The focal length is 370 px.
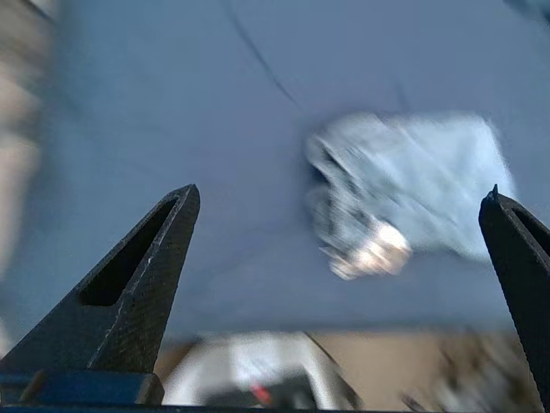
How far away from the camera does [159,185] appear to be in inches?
18.04

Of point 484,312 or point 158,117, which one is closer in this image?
point 158,117

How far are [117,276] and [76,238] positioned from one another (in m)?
0.356

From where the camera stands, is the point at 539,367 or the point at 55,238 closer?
the point at 539,367

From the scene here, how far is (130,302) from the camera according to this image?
0.083 metres

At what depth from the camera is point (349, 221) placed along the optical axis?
1.705 feet

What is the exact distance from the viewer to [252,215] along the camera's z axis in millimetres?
507

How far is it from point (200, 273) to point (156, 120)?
19.7 cm

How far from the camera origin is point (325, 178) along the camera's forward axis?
0.583 metres

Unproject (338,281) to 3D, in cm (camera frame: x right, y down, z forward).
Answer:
(9.7, 11.3, 55.1)

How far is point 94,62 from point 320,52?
355 mm

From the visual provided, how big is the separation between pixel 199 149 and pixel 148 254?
41.2 centimetres

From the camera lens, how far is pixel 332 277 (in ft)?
1.797

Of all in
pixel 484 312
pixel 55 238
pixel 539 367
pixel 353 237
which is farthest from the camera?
pixel 484 312

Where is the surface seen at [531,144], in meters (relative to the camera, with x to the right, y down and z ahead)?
(0.630, -0.153, 0.851)

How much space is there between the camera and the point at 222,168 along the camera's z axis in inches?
19.80

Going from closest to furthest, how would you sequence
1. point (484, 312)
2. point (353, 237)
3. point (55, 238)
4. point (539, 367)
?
point (539, 367), point (55, 238), point (353, 237), point (484, 312)

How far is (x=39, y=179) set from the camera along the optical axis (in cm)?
42.7

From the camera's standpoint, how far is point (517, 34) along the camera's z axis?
98.2 cm

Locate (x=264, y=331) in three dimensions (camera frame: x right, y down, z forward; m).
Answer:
(-0.012, 0.167, 0.497)

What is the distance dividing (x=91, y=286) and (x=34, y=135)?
42.8 centimetres

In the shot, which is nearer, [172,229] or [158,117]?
[172,229]

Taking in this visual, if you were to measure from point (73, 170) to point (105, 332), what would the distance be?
0.403 m
